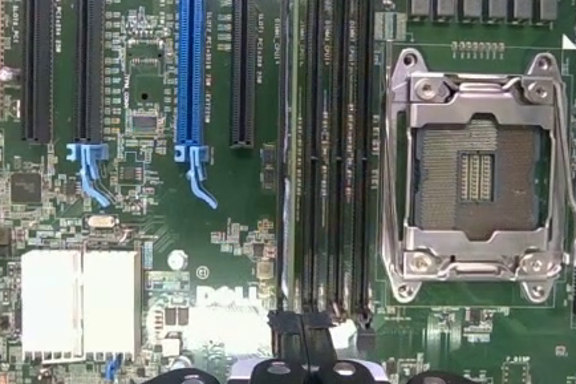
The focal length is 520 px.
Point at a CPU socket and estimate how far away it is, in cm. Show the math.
Location: (479, 189)
Endpoints: (480, 75), (480, 281)
Size in pixels = 281 − 75 = 206 px
Real size ≈ 8.4 cm
Depth = focal length × real size / size in pixels = 520 × 8.4 / 206 = 21.2 cm
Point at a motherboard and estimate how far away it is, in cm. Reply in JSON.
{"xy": [366, 83], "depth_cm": 21.2}
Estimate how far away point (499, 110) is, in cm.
20.7
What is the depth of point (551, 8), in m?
0.209
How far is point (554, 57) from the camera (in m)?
0.214
